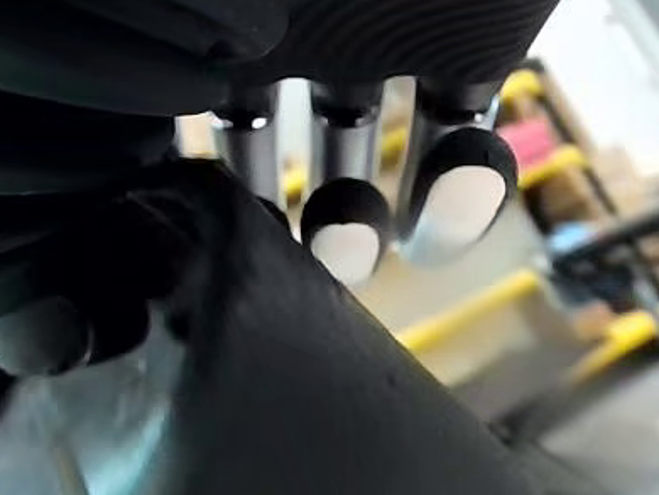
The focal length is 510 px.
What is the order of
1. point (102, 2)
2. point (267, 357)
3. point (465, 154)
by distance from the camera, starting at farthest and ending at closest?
point (465, 154) → point (267, 357) → point (102, 2)

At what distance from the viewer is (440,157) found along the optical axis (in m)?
0.115

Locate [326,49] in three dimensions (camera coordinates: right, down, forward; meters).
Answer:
(-0.001, -0.032, 0.086)

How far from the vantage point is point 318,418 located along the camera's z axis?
7.0 centimetres

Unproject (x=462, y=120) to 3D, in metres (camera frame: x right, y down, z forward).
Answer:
(0.027, -0.026, 0.115)

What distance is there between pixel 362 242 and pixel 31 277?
2.96 inches

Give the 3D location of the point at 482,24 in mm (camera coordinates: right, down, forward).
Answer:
(23, -35, 86)

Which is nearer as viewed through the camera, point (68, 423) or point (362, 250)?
point (68, 423)

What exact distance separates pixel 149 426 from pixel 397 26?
69 mm

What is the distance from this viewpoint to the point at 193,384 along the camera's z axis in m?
0.062

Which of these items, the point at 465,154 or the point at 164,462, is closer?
the point at 164,462

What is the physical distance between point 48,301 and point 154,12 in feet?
0.138

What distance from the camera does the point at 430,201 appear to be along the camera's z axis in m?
0.122

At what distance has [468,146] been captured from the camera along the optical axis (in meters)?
0.113

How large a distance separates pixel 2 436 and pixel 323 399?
0.178 feet

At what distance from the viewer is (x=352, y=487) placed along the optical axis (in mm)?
66

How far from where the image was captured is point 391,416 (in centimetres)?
7.5

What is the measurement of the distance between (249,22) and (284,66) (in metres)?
0.028

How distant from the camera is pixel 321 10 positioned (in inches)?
3.00

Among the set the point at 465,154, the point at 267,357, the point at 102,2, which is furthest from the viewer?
the point at 465,154

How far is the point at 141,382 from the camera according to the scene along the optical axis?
7.0 cm

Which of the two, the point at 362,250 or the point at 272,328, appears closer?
the point at 272,328

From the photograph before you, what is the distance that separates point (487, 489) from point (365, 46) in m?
0.074
